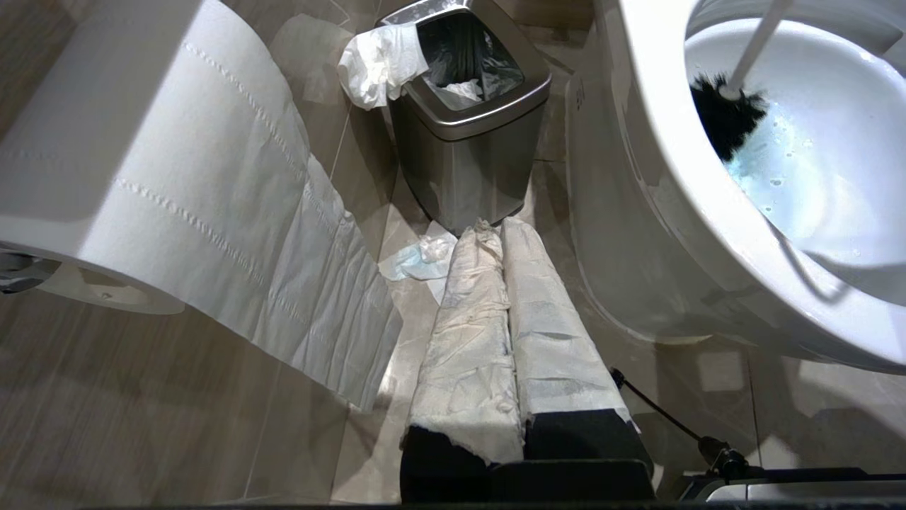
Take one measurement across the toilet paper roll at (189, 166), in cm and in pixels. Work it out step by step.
Real span ~ 18.2 cm
Edges: (27, 106), (357, 229)
Span in the image = sqrt((357 - 27)**2 + (229 - 106)**2) = 352 px
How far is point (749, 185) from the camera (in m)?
0.57
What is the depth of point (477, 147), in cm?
59.1
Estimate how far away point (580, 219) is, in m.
0.79
